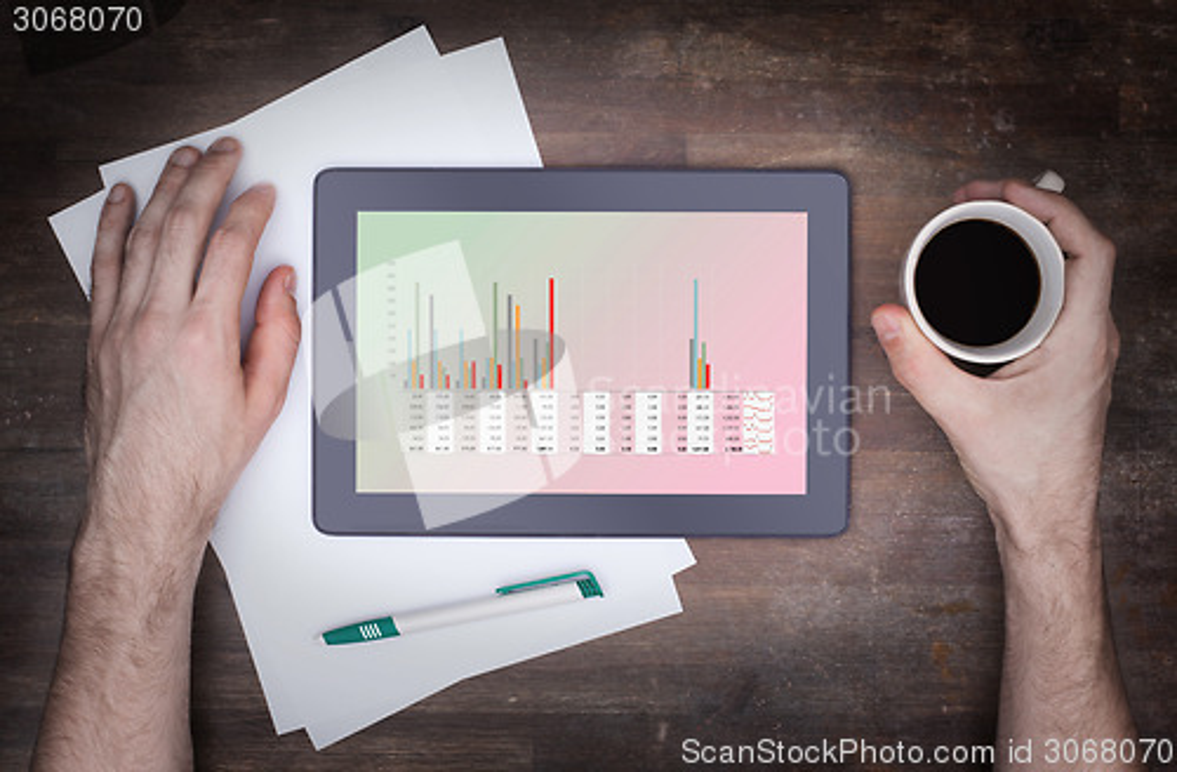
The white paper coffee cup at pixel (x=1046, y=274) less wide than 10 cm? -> yes
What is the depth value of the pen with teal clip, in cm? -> 56.7
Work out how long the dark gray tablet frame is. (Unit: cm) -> 26.3
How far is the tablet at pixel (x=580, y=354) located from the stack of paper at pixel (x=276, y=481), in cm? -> 16.5
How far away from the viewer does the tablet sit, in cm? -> 56.2
